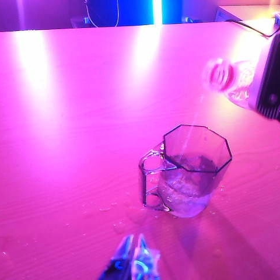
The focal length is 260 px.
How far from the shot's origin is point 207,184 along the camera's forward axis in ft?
0.94

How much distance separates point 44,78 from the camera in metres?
0.58

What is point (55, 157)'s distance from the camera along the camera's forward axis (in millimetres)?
413

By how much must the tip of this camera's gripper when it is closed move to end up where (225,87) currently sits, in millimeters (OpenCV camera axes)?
(92, -94, 181)

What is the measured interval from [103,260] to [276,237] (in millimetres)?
220

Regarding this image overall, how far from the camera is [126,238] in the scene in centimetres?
32.2

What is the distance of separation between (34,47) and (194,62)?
0.41 metres

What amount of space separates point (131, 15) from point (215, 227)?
46.19 inches

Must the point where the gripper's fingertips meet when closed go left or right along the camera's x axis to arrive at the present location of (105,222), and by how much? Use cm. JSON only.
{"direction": "left", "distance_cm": 4.2}

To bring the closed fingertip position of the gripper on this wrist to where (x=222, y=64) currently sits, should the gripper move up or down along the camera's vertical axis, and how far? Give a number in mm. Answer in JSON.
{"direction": "up", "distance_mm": 117}

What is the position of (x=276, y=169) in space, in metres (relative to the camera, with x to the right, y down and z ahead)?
(0.225, 0.050, 0.424)

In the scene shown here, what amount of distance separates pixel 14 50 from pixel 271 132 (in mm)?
609

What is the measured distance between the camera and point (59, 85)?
562 mm

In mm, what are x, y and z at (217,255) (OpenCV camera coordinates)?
(93, 139, 311)

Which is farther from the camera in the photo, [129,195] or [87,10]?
[87,10]

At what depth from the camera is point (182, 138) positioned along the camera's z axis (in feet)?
1.09

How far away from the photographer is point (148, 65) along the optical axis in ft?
2.18

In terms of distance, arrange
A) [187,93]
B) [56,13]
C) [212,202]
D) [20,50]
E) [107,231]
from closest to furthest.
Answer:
[107,231] → [212,202] → [187,93] → [20,50] → [56,13]

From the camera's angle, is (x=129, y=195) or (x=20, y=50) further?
(x=20, y=50)

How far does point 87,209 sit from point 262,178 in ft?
0.88

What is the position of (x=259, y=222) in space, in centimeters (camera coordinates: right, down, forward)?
(16.2, 11.1, 34.9)

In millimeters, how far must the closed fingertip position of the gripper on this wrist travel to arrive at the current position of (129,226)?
249

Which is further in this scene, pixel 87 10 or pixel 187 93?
pixel 87 10

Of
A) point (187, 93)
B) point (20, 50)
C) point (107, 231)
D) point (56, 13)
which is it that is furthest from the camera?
point (56, 13)

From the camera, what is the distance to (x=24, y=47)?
2.226ft

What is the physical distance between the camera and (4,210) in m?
0.34
